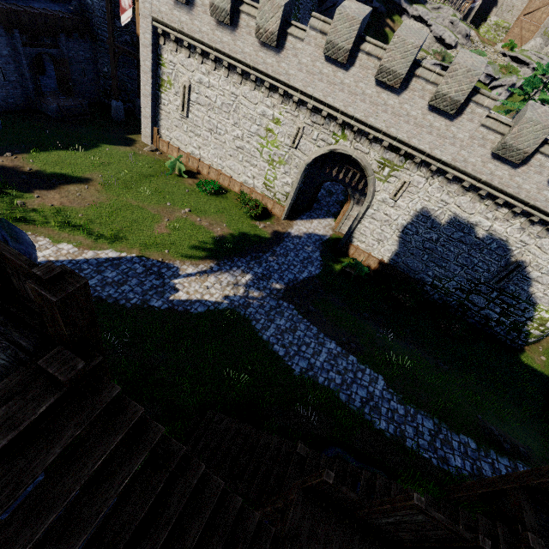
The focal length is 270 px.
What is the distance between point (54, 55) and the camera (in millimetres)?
20391

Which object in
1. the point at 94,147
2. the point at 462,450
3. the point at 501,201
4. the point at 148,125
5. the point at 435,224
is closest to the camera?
the point at 462,450

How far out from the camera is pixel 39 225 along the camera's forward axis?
1408cm

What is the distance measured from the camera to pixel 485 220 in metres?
16.2

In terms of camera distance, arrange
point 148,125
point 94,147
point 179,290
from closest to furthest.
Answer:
point 179,290 < point 94,147 < point 148,125

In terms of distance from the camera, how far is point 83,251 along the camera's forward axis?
45.5ft

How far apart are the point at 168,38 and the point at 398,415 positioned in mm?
25370

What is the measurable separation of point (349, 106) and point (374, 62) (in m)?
2.19

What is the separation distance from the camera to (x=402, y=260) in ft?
64.4

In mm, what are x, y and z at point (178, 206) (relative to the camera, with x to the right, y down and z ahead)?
(-6533, -4658, 18750)

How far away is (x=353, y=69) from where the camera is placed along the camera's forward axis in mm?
14445

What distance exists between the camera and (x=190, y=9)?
52.7 ft

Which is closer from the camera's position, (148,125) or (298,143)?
(298,143)

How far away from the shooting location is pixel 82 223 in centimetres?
1509

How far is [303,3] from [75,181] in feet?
108

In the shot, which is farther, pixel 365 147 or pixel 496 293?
pixel 496 293

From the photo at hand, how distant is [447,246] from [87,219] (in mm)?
21948

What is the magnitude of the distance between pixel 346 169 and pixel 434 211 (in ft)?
22.2

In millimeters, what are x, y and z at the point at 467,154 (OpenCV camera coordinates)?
(10179, -6297, 14445)

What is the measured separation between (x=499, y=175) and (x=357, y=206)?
28.9 feet

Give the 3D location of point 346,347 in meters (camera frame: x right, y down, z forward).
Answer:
(3.66, 3.70, 13.84)

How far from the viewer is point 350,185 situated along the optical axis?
68.1 ft

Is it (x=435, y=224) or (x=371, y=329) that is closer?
(x=371, y=329)
